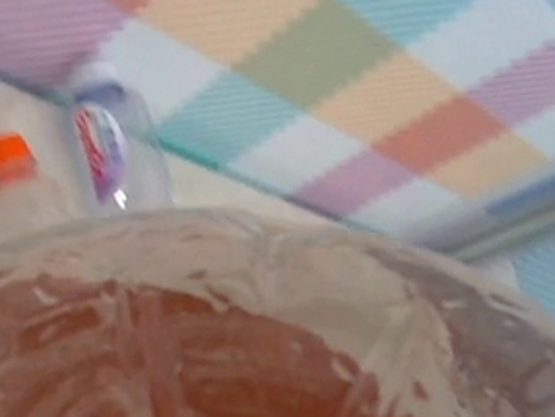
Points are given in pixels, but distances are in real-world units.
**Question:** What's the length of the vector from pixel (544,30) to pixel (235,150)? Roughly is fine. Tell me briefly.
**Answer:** About 24 centimetres, straight-line.

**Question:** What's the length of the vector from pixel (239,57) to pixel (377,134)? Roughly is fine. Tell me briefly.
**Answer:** About 17 centimetres, straight-line.

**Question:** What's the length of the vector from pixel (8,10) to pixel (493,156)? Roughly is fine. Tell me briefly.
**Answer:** About 45 centimetres, straight-line.

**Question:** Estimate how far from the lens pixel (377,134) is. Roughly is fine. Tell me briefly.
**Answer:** 66 centimetres or so.

